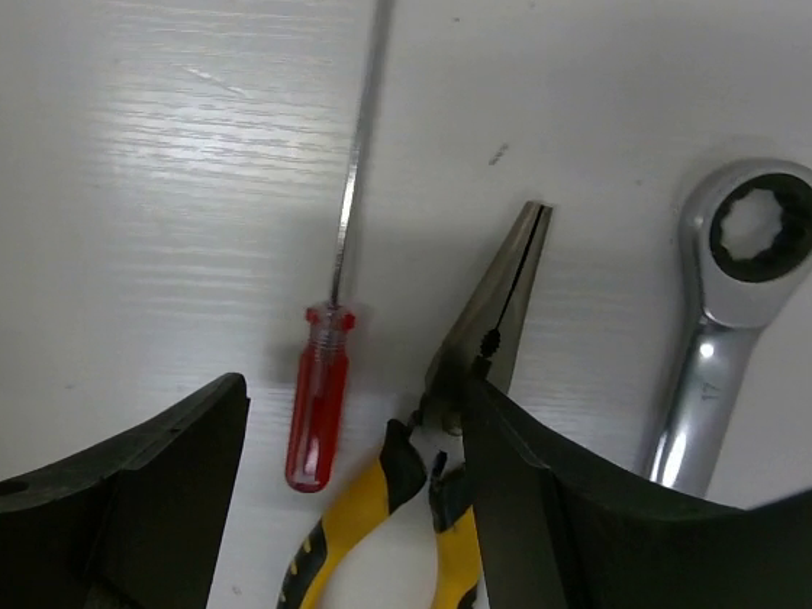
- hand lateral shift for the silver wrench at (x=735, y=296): right: 10 cm
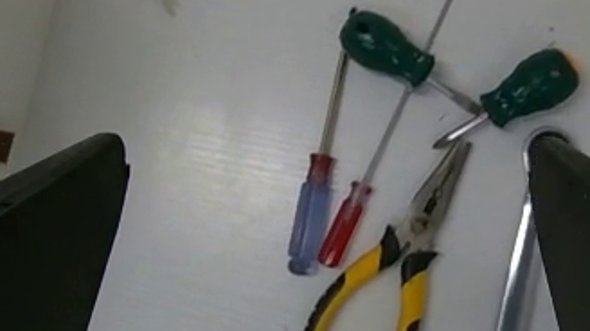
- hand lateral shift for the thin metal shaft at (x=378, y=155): right: 2 cm
